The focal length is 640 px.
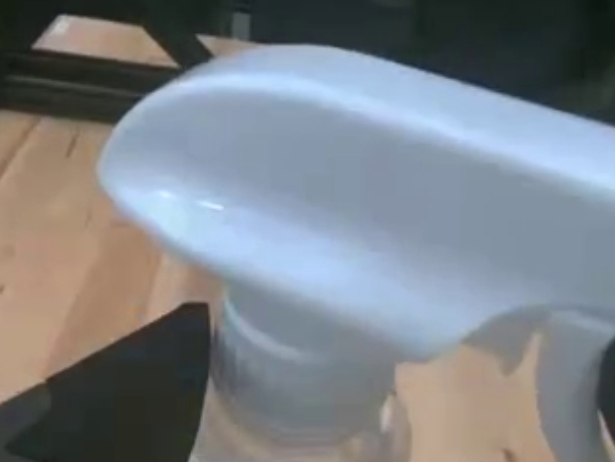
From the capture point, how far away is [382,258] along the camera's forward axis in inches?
3.56

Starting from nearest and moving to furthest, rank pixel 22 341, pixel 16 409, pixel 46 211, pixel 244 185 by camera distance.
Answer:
pixel 16 409, pixel 244 185, pixel 22 341, pixel 46 211

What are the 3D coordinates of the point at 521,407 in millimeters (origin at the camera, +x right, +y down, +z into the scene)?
(126, 104, 371)

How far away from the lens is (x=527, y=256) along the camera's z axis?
8.6 centimetres

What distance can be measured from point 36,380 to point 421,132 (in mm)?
322

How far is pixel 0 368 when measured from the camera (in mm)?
351

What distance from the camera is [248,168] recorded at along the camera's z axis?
0.088 metres

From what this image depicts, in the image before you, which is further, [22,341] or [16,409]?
[22,341]

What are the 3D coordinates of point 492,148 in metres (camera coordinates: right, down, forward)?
(0.024, -0.011, 0.083)

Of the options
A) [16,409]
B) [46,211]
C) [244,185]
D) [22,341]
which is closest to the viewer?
[16,409]

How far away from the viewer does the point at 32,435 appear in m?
0.063

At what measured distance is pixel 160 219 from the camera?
3.48 inches

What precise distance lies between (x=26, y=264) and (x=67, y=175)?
91mm

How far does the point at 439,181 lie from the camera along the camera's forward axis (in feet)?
0.277

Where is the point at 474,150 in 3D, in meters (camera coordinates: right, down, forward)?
(0.022, -0.011, 0.083)

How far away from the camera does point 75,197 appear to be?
459 mm

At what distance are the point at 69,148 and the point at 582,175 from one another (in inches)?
18.71

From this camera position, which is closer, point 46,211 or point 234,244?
point 234,244

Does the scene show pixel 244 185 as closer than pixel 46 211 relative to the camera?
Yes

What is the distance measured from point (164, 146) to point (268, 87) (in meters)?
0.017

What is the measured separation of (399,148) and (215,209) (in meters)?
0.027

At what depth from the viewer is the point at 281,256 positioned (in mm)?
90

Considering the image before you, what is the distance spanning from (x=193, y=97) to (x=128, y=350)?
0.035 meters
